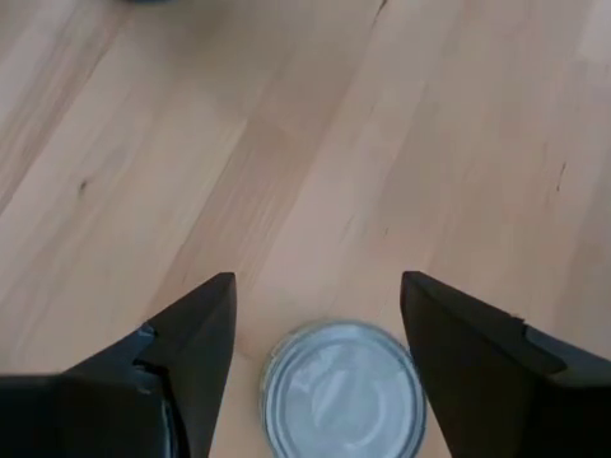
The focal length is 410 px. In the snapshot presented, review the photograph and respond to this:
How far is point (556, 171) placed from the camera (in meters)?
0.304

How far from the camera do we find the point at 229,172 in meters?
0.249

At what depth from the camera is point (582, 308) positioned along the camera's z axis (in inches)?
11.45

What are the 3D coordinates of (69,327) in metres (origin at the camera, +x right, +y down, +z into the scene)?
(-0.128, 0.053, 0.214)

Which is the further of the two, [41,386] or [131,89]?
[131,89]

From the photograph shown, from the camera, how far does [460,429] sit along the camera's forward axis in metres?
0.082

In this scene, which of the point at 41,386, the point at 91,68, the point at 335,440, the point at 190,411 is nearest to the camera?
the point at 41,386

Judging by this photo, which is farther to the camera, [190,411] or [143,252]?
[143,252]

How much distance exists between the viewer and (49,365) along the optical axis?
0.686 ft

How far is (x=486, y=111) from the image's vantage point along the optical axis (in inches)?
11.74

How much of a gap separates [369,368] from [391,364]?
14mm

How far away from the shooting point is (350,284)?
0.838 ft

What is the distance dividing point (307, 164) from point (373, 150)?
4.6 cm

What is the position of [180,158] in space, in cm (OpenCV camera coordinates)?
(-7.5, -4.2, 24.3)

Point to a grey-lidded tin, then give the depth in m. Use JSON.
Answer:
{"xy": [344, 389], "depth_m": 0.218}

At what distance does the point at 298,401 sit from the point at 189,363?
155 mm

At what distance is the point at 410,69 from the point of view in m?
0.290

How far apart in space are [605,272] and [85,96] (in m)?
0.359
